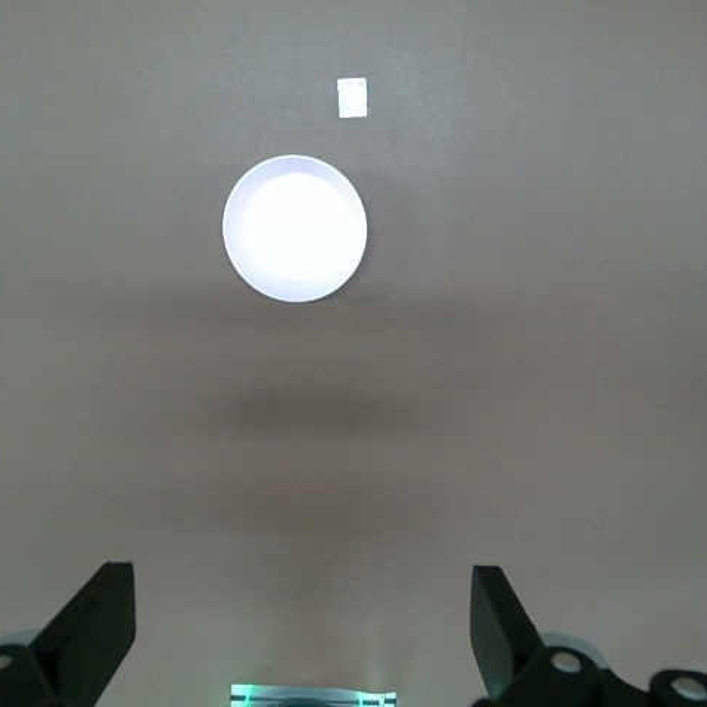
2.1 in of clearance, enough for the white bowl at (295, 227)? True or false? False.
